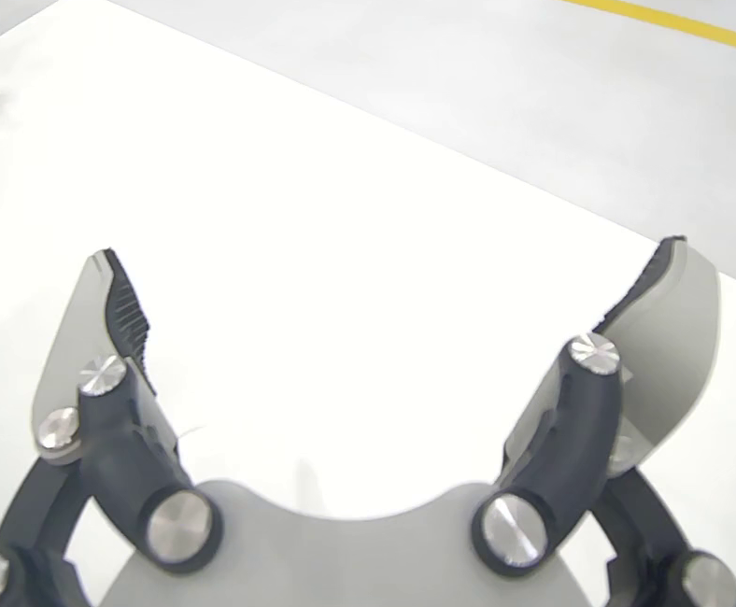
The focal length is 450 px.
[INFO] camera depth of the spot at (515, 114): 120 centimeters
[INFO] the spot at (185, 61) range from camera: 47 centimeters
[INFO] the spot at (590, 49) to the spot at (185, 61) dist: 135 centimeters
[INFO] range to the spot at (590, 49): 129 centimeters
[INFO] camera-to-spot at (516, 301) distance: 31 centimeters
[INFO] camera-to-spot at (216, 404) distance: 31 centimeters
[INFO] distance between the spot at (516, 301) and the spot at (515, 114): 108 centimeters
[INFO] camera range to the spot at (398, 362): 30 centimeters
